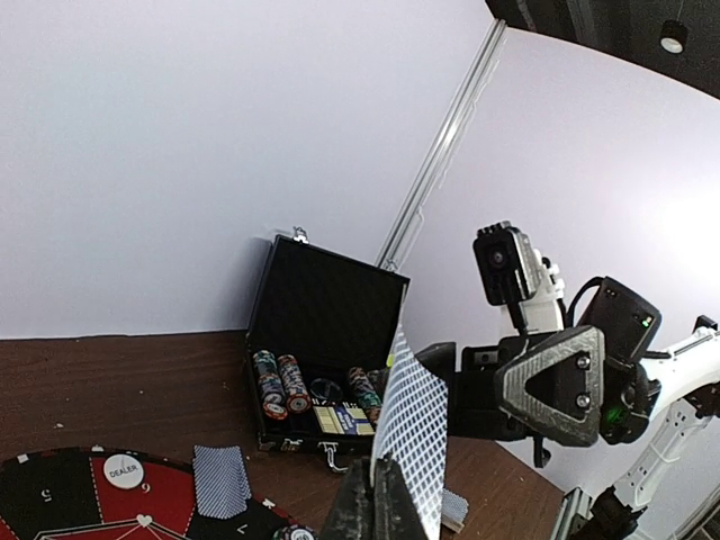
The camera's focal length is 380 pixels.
Query: Looking at this photo, what's the depth of point (515, 344)? Report lengths in mm. Answer in JSON.
Result: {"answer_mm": 224}
Query: How far does the camera sit from point (530, 324)? Report lengths in mm. Answer in JSON.
Result: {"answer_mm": 240}
Query: Camera-to-point (189, 79) range? Report lengths in mm. Answer in JSON.
Result: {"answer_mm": 443}
